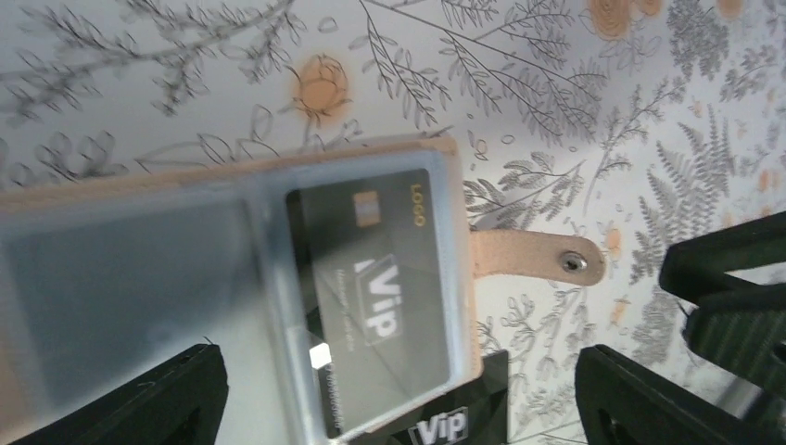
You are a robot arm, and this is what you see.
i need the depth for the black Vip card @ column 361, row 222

Somewhere near 134mm.

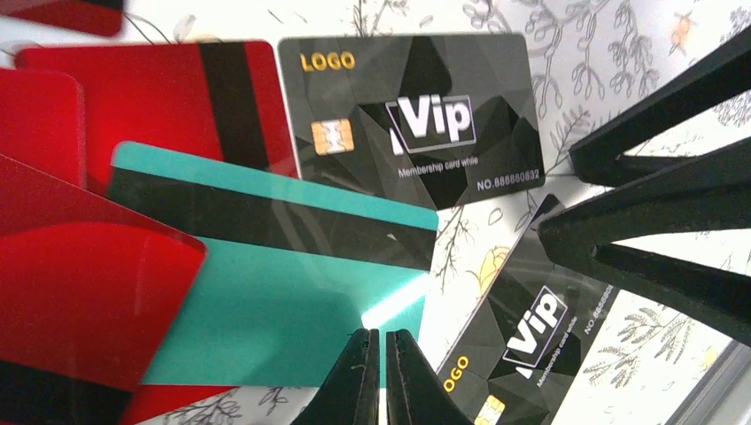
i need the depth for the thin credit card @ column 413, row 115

Somewhere near 115mm.

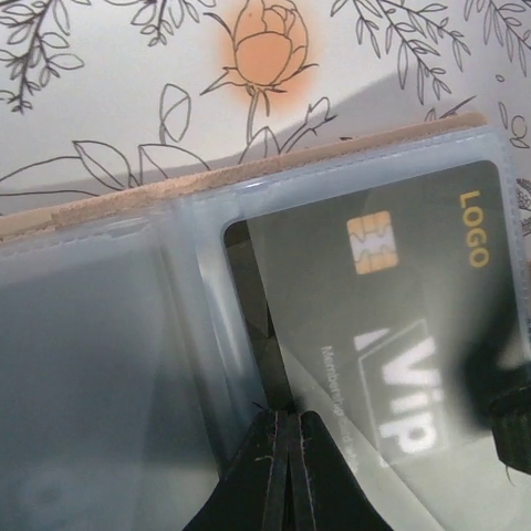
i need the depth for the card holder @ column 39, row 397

Somewhere near 76mm.

